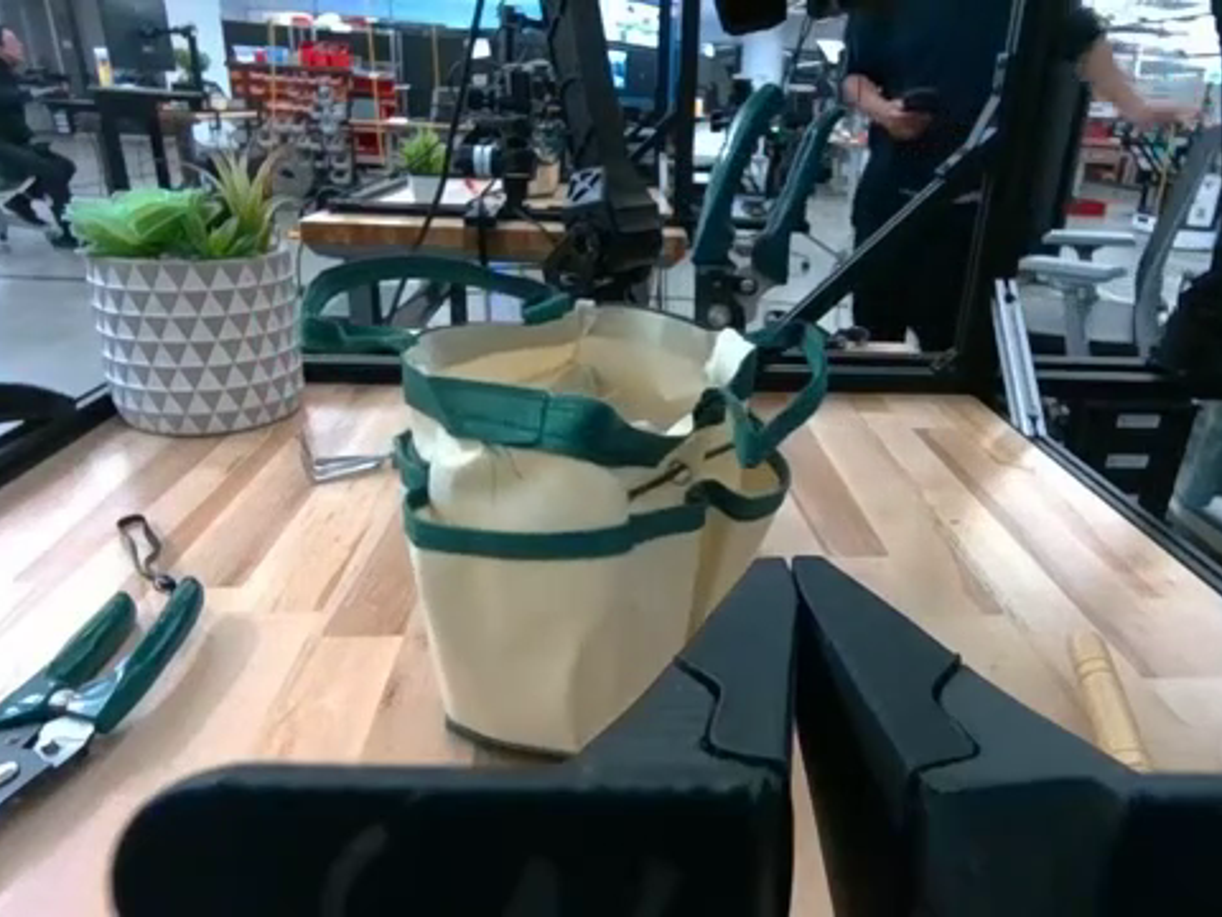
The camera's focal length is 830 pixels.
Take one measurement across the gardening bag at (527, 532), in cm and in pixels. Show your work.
True size ≈ 18.3 cm
Edges: (488, 739), (572, 304)
Size in pixels = sqrt((572 - 488)^2 + (739 - 304)^2) = 443 px
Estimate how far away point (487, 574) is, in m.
0.283
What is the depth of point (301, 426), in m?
0.635
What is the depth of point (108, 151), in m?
4.644
